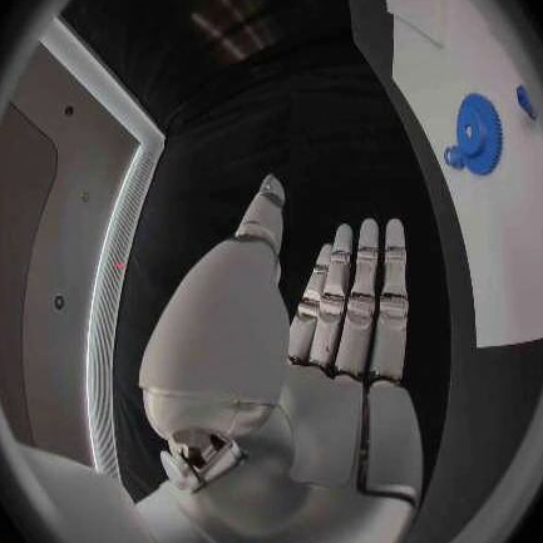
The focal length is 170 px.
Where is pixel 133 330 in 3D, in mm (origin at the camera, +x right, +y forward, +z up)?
(-902, 886, -316)

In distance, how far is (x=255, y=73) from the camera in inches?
35.97

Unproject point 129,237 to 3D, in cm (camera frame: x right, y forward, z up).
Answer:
(-110.3, 105.5, 20.3)

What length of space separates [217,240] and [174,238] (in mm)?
320

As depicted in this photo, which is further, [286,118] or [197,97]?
[197,97]

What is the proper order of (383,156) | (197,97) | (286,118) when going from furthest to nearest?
(197,97) → (286,118) → (383,156)

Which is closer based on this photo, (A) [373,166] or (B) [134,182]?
(A) [373,166]

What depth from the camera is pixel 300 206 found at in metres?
0.624

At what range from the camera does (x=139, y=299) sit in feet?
2.962

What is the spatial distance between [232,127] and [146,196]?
84.5 cm

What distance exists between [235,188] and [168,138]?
3.492 ft

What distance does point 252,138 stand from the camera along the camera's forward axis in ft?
2.586

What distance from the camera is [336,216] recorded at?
1.845 feet

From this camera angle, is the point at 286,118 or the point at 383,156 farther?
the point at 286,118

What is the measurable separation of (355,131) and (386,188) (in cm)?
27.1

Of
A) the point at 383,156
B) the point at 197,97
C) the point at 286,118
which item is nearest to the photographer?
the point at 383,156

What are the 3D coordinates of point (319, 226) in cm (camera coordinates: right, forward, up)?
(16.8, 58.2, 12.7)

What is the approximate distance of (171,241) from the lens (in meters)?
0.864

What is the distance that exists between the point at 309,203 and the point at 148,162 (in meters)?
1.363

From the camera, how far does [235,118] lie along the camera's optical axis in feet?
2.886

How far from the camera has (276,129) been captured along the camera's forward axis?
74.6cm

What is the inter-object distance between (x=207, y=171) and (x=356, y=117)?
2.642ft

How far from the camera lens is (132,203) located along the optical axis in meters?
1.047
